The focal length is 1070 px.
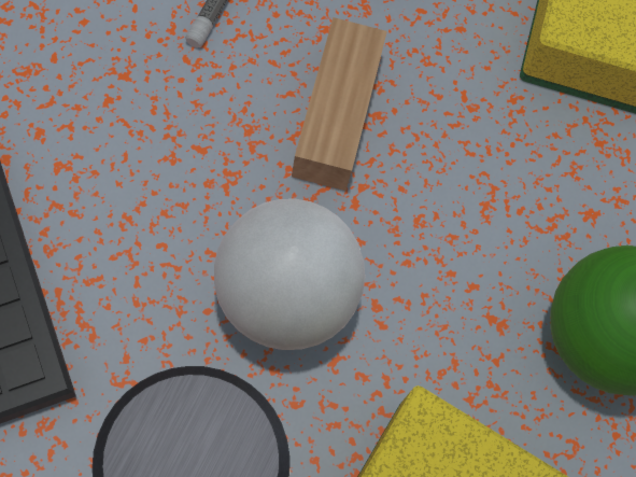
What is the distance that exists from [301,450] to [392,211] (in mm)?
124

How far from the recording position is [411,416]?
0.45 meters

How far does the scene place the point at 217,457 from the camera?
355 millimetres

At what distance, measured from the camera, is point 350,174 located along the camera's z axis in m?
0.50

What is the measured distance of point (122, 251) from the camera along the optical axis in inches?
19.80

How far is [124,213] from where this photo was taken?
509 millimetres

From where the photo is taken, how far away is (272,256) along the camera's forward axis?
1.441ft

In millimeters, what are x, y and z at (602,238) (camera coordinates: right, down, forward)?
(140, 0, 527)

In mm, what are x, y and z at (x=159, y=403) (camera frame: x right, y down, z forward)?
(-53, 55, 359)

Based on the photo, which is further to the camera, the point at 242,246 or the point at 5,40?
the point at 5,40

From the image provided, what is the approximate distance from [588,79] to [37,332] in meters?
0.29

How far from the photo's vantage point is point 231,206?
51.5 centimetres

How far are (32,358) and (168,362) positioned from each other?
0.198 ft

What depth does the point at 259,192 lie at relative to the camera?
51.9 centimetres

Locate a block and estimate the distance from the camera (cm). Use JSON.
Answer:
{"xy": [338, 104], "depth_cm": 51.0}

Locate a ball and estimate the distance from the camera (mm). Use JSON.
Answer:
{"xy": [288, 274], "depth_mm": 438}
